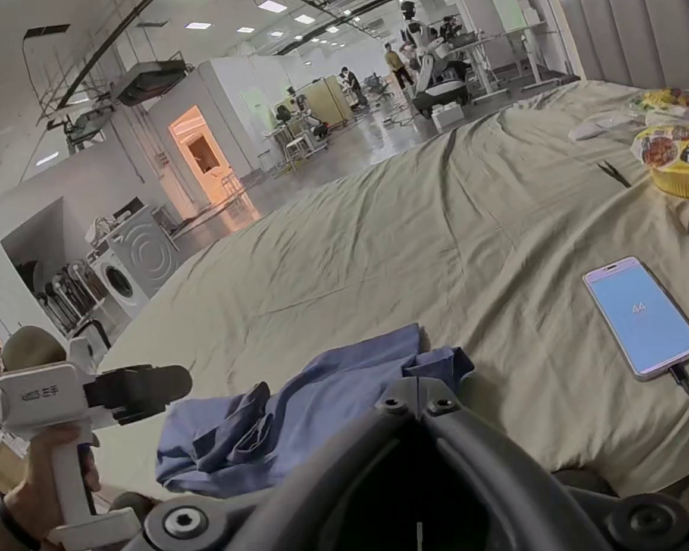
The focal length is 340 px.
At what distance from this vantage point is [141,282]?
8.569 ft

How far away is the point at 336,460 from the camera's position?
0.073 metres

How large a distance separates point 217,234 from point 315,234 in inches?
172.71

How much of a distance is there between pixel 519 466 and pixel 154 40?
8626mm

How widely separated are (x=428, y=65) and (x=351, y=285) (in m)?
4.100

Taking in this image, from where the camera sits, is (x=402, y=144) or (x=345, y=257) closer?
(x=345, y=257)

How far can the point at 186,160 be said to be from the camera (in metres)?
7.019

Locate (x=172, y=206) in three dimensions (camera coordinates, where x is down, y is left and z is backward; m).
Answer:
(-1.455, 4.042, -7.219)

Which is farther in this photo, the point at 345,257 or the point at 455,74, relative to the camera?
the point at 455,74

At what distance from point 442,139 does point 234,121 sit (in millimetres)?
6863

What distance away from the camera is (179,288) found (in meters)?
1.205

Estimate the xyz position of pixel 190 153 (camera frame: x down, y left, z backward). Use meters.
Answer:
(-2.659, 3.661, -7.064)

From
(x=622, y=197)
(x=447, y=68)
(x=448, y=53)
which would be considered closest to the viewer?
(x=622, y=197)

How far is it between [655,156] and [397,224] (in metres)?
0.491

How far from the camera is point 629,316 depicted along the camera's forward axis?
0.244 m

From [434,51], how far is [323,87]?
11.919 feet

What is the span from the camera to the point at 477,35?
127.51 inches

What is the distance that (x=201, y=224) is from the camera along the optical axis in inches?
245.43

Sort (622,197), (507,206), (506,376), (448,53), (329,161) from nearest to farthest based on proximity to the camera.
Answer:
(506,376) < (622,197) < (507,206) < (448,53) < (329,161)

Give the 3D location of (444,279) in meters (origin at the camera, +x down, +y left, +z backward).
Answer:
(0.007, -0.140, -0.463)

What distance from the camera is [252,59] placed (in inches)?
267.04

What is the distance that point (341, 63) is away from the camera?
6417 millimetres

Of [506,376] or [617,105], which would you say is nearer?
[506,376]
